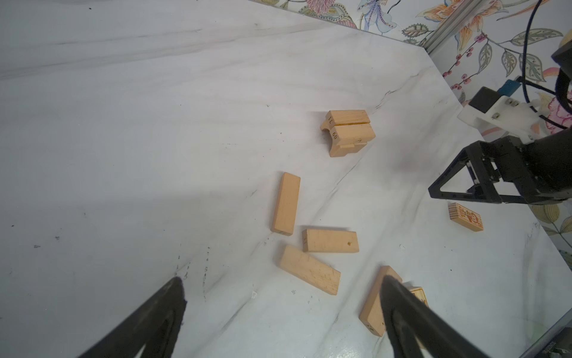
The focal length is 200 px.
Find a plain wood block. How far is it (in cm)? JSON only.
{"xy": [287, 203], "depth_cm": 26.0}
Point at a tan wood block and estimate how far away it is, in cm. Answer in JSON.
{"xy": [461, 215], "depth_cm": 36.3}
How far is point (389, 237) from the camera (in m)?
0.31
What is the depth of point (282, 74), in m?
0.38
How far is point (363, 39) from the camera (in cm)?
55.7
